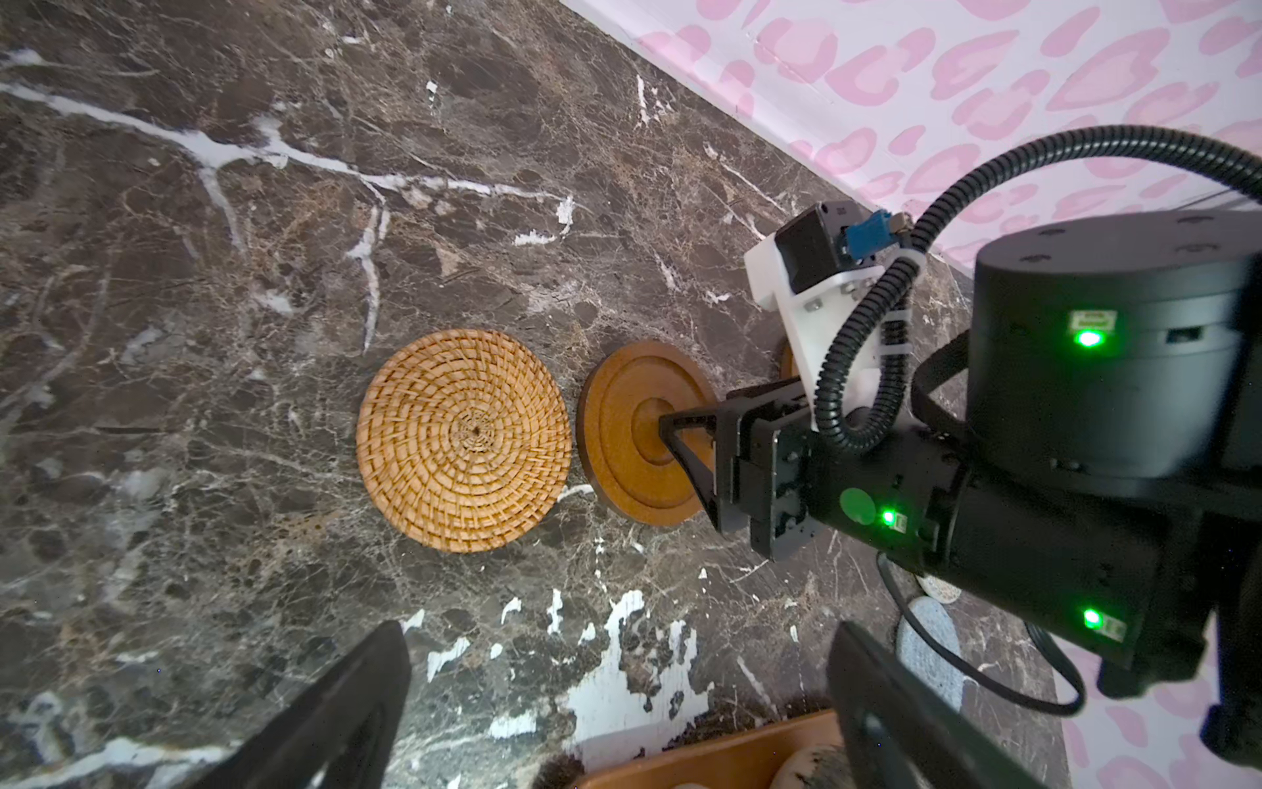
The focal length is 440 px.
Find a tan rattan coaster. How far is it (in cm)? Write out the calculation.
Location: (462, 436)
Endpoints: (357, 440), (571, 440)
Size in pixels = 571 - 357 = 214 px
Actual size ≈ 10.5 cm
Distance from the camera = focal length · actual size / size in pixels = 440 · 10.5 / 214 = 21.6 cm
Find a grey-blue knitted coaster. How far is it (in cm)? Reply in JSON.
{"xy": [927, 606], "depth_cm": 40.7}
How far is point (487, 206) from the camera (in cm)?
25.9
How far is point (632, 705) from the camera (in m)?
0.25
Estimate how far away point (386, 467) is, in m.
0.20
